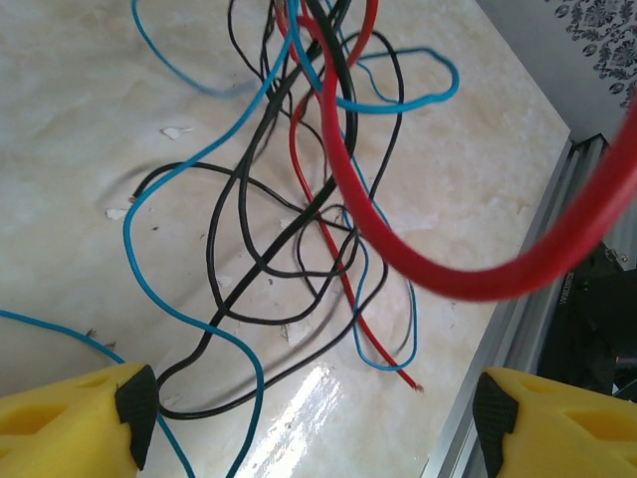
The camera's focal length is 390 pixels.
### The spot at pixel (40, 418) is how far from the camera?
about 2.9 inches

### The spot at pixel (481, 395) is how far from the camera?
about 3.6 inches

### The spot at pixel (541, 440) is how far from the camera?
about 2.7 inches

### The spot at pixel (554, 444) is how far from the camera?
about 2.6 inches

